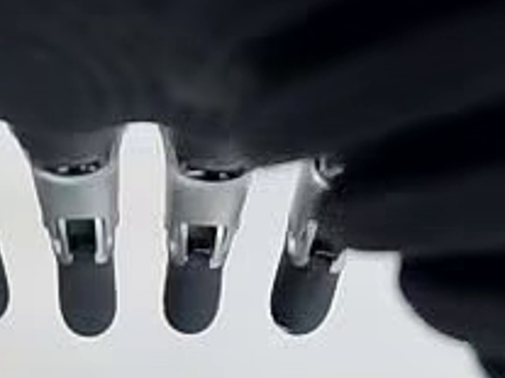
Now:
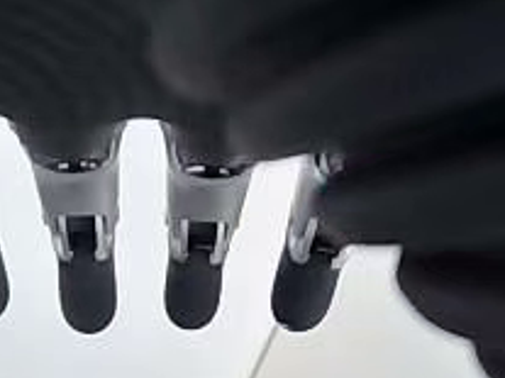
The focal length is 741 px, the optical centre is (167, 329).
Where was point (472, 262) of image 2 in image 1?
on the gripper
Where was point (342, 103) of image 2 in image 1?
on the gripper
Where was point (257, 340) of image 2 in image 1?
out of view
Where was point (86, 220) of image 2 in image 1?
on the gripper
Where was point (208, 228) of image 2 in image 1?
on the gripper
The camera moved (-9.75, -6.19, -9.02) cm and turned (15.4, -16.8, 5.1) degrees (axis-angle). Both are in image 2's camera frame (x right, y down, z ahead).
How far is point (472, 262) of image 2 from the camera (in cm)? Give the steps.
Same point in image 1: it moves with the camera, so can't triangulate
Estimated depth ≈ 6.8 cm
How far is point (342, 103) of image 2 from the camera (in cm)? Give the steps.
Same point in image 1: it moves with the camera, so can't triangulate
Estimated depth ≈ 6.3 cm
